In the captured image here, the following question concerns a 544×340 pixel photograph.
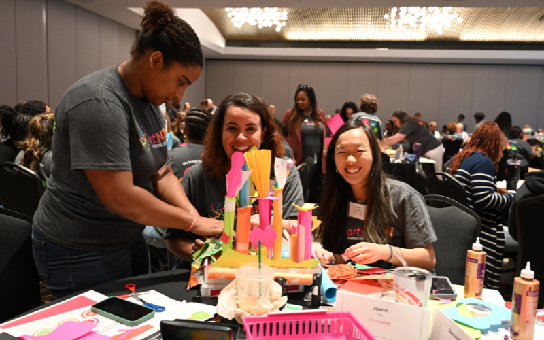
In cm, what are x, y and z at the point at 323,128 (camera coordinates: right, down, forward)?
(69, -55, 504)

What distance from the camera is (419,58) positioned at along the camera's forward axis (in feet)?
37.2

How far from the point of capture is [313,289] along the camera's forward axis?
45.8 inches

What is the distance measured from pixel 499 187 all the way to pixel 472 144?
2.20ft

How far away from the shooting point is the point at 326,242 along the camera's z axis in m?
1.77

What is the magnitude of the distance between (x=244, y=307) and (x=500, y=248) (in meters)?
2.36

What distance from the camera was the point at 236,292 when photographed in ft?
3.57

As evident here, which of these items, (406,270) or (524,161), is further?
(524,161)

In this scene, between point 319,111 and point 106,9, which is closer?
point 319,111

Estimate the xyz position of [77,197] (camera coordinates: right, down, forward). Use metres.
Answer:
(-0.67, 0.10, 1.30)

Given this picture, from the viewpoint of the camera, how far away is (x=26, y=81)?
6156 mm

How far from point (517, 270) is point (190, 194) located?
194 centimetres

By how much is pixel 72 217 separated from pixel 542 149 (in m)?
7.52

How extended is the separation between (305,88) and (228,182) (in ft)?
12.3

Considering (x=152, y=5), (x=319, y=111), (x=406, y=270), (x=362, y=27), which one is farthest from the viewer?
(x=362, y=27)

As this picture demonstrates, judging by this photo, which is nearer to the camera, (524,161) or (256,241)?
(256,241)

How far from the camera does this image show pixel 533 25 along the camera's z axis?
34.0 ft

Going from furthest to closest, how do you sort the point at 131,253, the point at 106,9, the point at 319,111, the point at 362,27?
the point at 362,27
the point at 106,9
the point at 319,111
the point at 131,253

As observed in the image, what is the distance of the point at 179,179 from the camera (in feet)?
8.12

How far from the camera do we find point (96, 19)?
7551mm

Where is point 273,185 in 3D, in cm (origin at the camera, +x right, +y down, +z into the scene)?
(1, 6, 142)

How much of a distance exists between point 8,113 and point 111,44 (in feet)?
16.8

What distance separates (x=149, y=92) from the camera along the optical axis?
4.40 feet
